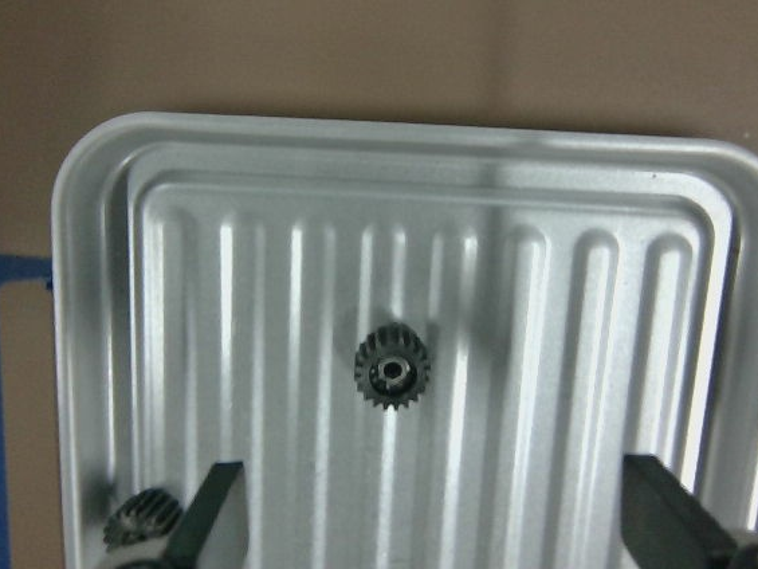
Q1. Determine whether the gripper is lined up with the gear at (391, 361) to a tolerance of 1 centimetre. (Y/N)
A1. N.

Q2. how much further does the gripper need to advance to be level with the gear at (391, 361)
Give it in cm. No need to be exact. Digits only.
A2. 2

